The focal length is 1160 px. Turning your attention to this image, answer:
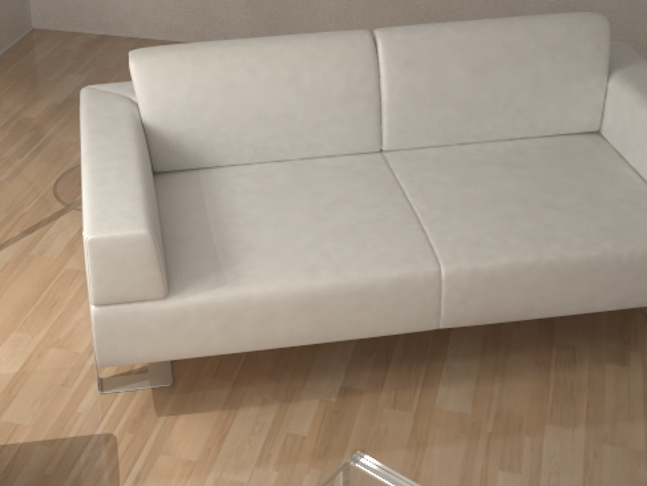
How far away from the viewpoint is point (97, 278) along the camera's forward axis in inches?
112

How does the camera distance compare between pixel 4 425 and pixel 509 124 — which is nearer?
pixel 4 425

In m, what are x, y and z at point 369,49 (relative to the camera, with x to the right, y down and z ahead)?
(0.14, -0.57, 3.41)

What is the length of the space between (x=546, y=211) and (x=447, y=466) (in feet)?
2.39

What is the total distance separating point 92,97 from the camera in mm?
3416

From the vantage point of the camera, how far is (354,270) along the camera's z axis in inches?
119

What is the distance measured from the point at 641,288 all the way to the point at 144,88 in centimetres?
145

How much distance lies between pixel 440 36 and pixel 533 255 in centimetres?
76

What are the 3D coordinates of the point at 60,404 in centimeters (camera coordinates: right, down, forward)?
(-70, 42, 316)

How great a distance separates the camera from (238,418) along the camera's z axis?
123 inches

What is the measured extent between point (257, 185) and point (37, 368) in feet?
2.59

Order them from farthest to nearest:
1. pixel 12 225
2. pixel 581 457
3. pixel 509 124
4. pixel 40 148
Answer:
1. pixel 40 148
2. pixel 12 225
3. pixel 509 124
4. pixel 581 457

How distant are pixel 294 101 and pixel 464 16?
1.74m

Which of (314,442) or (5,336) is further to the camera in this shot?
(5,336)

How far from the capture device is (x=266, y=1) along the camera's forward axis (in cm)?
507

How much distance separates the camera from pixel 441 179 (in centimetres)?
337

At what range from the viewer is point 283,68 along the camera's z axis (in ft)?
11.0

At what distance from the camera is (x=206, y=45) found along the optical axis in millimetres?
3341

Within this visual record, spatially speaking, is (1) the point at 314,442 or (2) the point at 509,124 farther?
(2) the point at 509,124

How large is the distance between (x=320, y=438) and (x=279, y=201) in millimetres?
638

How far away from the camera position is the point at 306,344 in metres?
3.07

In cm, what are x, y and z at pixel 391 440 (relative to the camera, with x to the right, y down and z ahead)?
(17, 48, 306)

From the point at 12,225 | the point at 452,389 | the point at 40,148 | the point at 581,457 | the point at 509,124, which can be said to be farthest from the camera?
the point at 40,148
